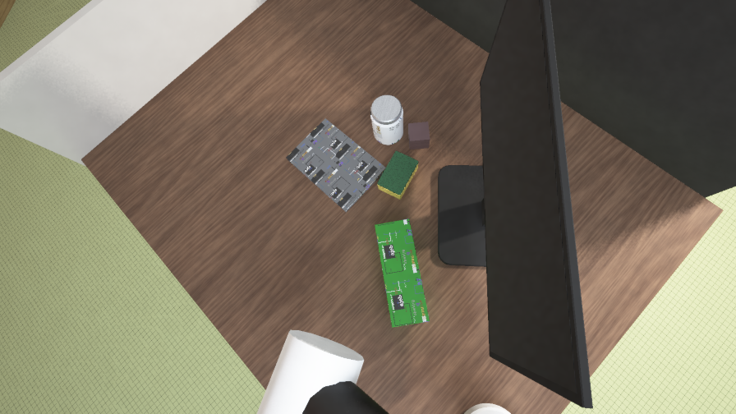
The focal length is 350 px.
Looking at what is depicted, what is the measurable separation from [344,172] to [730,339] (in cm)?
152.7

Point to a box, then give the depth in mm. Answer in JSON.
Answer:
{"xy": [401, 273], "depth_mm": 672}

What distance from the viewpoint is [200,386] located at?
140.3 centimetres

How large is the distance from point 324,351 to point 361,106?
25.00 inches

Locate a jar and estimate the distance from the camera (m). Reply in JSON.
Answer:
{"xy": [387, 119], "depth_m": 0.722}

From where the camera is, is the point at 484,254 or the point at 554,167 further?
the point at 484,254

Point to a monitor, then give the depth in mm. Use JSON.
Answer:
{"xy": [522, 209], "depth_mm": 451}

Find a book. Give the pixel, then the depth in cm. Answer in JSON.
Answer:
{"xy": [336, 164], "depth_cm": 80.8}

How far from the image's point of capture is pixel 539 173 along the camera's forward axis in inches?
15.54

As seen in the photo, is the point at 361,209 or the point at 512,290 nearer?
the point at 512,290

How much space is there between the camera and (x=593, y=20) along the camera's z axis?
0.725 meters

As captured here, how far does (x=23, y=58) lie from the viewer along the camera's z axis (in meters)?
0.686

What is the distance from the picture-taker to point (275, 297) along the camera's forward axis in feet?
2.460

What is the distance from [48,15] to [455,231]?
2.700 metres

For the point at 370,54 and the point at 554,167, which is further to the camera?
the point at 370,54

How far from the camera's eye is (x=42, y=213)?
1.697 metres

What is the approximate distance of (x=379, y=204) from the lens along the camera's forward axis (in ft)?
2.572

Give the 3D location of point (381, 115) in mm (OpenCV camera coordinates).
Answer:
(28, -188, 726)

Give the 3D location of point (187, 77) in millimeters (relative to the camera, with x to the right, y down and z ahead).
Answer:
(-476, -342, 935)

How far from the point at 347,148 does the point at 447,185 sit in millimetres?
240

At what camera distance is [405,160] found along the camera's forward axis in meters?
0.767
